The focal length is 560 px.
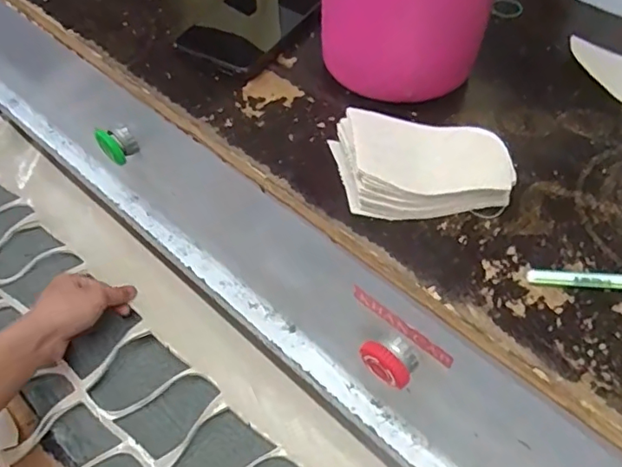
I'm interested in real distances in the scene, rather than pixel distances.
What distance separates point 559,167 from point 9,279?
25.90 inches

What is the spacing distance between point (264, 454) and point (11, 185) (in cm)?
54.5

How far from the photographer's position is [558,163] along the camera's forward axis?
0.38 meters

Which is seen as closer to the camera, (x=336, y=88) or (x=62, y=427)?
(x=336, y=88)

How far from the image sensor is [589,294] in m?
0.31

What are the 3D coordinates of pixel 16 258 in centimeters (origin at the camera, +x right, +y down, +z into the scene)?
(-39.0, 3.3, 72.8)

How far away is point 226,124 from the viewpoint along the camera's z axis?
1.309ft

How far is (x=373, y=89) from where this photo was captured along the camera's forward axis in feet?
1.32

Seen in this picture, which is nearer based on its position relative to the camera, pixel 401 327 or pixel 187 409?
pixel 401 327

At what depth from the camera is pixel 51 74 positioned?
0.94m

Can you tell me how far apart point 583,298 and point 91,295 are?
1.605 ft

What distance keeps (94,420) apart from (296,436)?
0.730ft

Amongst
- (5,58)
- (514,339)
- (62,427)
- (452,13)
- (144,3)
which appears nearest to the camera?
(514,339)

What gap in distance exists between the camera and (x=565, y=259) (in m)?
0.33

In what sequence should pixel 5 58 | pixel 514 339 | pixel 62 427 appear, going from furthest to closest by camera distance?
pixel 5 58 > pixel 62 427 > pixel 514 339

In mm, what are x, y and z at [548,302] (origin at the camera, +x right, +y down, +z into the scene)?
(130, 38, 310)

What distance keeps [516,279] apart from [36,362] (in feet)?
1.56

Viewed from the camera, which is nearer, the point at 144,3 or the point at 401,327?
the point at 401,327

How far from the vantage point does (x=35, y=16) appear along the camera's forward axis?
504 millimetres

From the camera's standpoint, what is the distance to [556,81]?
430mm

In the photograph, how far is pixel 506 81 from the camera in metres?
0.43

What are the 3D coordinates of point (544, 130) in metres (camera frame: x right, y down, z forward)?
(0.164, -0.072, 0.397)

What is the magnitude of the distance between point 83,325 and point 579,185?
0.49 m
